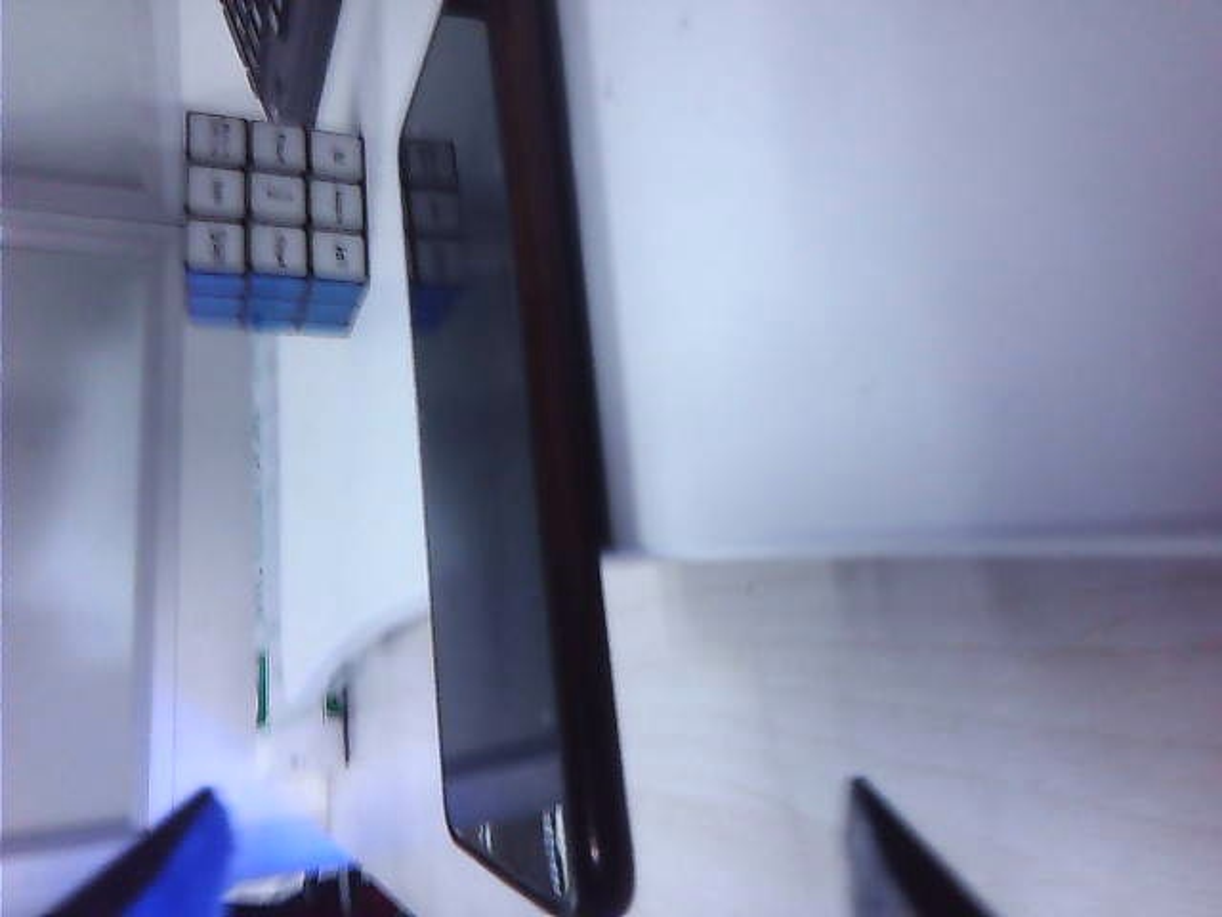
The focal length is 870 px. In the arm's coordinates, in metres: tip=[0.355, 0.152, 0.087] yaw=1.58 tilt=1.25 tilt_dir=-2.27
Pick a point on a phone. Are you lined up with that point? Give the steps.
Phone: pixel (531, 782)
Spot straight below the gripper: (1051, 748)
Error right in the picture ≈ -0.026 m
Error up in the picture ≈ -0.005 m
Picture right, in the arm's axes = (cos(yaw), sin(yaw)) = (cos(1.58), sin(1.58)) = (-0.009, 1.000)
Picture up, in the arm's axes = (-sin(yaw), cos(yaw)) = (-1.000, -0.009)
Move = error right × picture right + error up × picture up = -0.026 × (-0.009, 1.000) + (-0.005) × (-1.000, -0.009) = (0.005, -0.026) m
New position = tip + move = (0.355, 0.152) + (0.005, -0.026) = (0.360, 0.126) m
Length of the move = √(0.005² + (-0.026)²) = 0.026 m
Lined up (within 0.02 m)? 0.026 ≥ 0.02, so no
